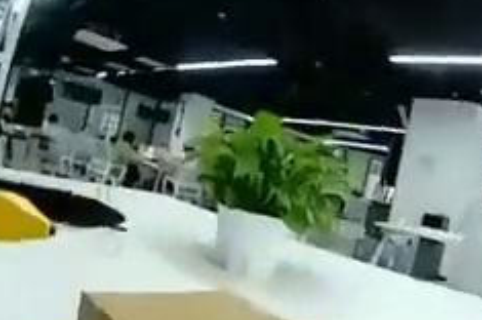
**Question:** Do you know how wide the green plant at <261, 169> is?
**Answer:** Around 18.0 centimeters, I'd say.

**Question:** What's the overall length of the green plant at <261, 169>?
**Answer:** About 33.0 centimeters, I think.

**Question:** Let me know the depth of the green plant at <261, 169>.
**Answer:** About 85.0 centimeters.

